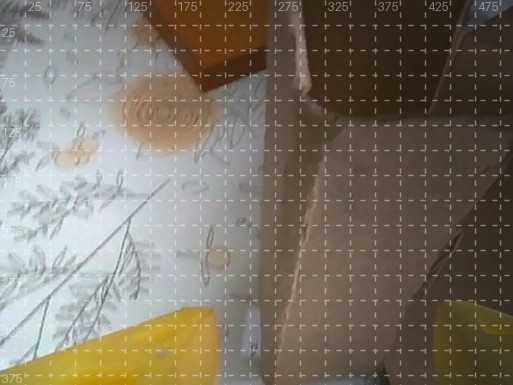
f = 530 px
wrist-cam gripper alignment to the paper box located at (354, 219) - Right: 6 mm, then up: 10 mm.
